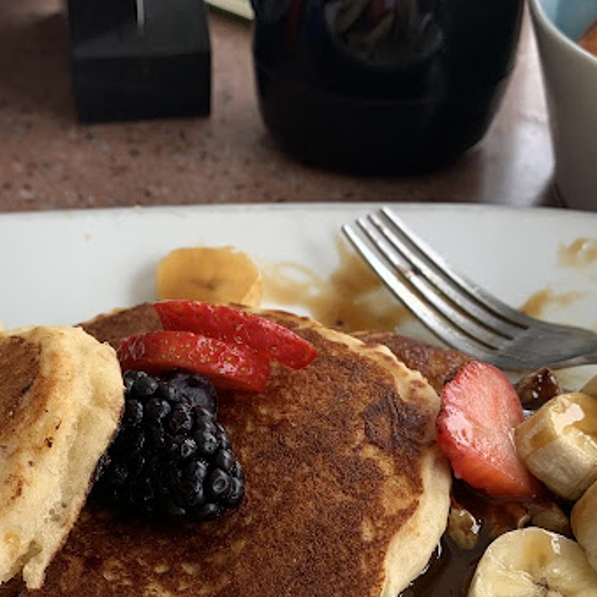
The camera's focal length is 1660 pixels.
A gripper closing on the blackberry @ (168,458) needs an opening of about three centimetres.
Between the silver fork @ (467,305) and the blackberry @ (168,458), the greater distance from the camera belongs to the silver fork.
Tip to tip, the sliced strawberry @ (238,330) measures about four centimetres.
